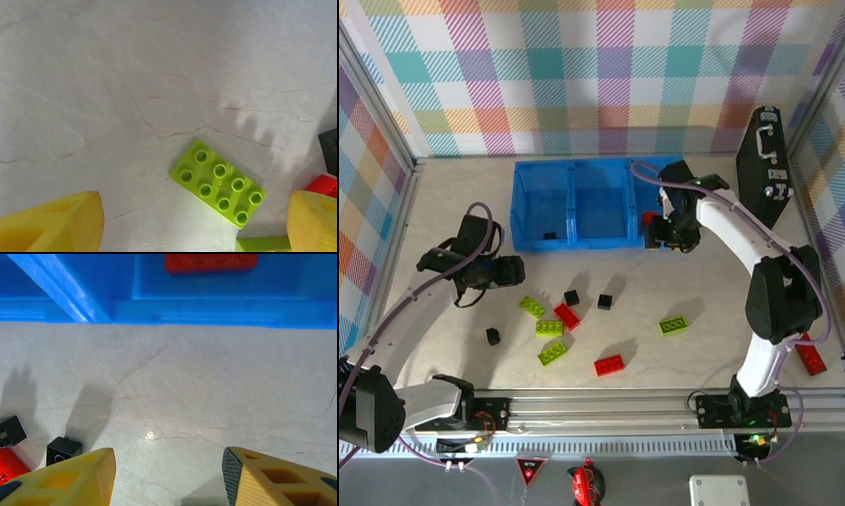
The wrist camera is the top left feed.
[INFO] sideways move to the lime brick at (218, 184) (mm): 17 right
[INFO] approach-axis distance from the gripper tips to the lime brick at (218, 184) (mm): 94
